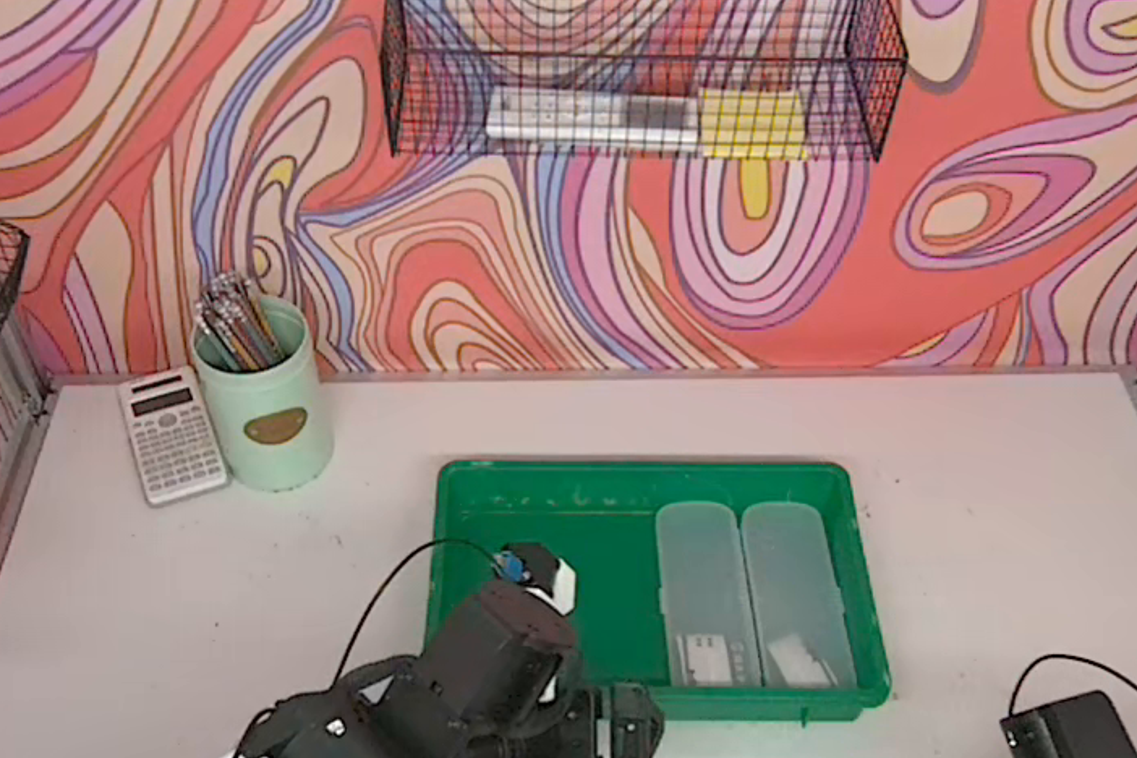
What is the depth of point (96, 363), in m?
1.26
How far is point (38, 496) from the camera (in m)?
1.15
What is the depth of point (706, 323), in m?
1.22
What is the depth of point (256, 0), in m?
0.97
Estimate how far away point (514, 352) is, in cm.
124.7
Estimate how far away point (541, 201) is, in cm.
111.7
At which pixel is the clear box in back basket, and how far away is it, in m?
(575, 120), 0.835 m
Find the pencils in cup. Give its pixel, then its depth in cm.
(230, 315), 103.9 cm
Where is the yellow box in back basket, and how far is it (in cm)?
(775, 125), 93.8 cm
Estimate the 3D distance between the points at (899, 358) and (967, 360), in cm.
7.3
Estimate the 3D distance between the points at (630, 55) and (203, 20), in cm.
35.6
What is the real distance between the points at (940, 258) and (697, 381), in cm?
27.1
